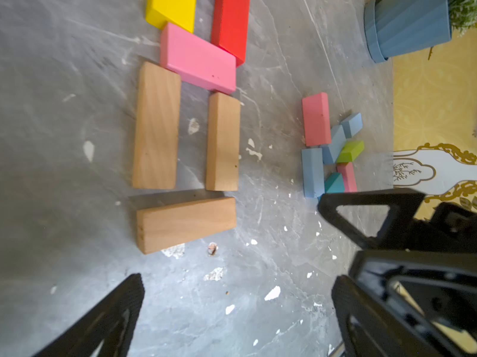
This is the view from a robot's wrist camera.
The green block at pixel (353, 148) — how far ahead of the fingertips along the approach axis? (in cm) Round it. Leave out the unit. 23
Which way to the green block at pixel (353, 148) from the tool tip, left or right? right
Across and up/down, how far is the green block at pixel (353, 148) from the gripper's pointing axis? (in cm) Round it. right: 19, down: 2
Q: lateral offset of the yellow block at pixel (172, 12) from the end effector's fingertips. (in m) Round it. left: 0.04
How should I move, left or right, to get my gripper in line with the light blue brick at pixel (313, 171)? right
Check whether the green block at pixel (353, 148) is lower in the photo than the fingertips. no
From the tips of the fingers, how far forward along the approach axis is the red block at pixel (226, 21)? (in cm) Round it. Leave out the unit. 14
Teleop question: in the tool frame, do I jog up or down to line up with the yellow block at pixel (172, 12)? up
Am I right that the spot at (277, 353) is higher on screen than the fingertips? no
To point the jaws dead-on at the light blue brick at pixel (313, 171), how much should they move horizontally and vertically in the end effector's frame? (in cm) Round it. right: 10, down: 3
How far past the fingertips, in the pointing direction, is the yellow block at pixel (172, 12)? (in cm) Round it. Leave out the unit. 10
